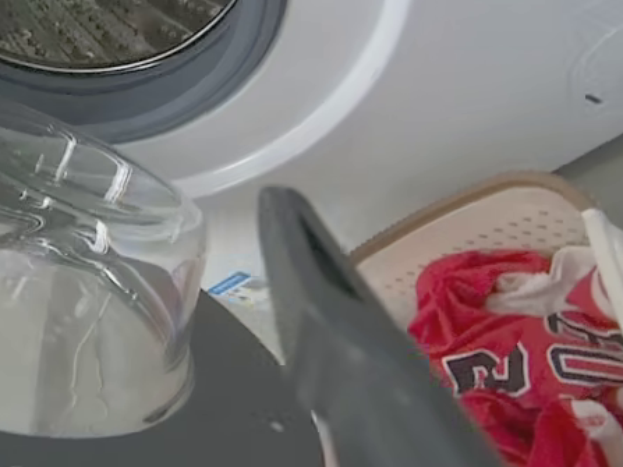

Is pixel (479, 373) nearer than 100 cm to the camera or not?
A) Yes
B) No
A) Yes
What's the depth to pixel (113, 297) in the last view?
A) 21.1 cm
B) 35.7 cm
B) 35.7 cm
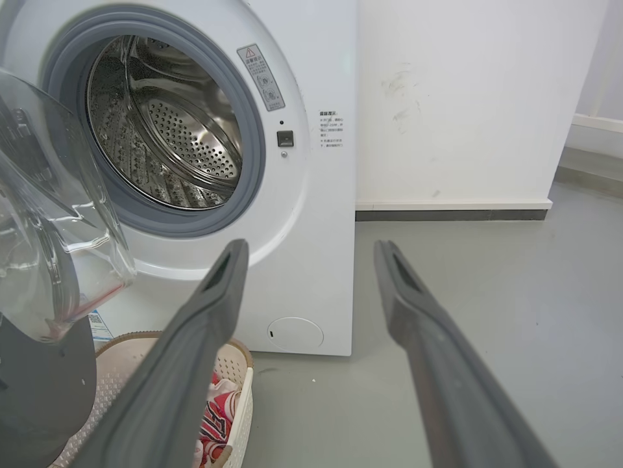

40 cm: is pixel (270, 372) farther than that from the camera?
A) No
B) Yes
B) Yes
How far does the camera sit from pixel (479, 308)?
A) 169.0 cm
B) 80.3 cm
B) 80.3 cm
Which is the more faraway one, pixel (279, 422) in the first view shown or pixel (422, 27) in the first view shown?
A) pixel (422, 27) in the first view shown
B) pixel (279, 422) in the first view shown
A) pixel (422, 27) in the first view shown
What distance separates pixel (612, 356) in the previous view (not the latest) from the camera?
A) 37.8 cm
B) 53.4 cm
B) 53.4 cm
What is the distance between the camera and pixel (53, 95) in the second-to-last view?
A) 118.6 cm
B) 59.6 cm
B) 59.6 cm
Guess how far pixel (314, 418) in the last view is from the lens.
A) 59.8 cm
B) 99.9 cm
A) 59.8 cm
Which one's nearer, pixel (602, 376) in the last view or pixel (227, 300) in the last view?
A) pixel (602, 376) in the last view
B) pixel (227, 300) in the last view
B) pixel (227, 300) in the last view
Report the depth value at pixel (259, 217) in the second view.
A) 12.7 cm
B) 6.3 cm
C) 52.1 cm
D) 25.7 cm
C) 52.1 cm
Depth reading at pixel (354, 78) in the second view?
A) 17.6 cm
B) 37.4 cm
B) 37.4 cm
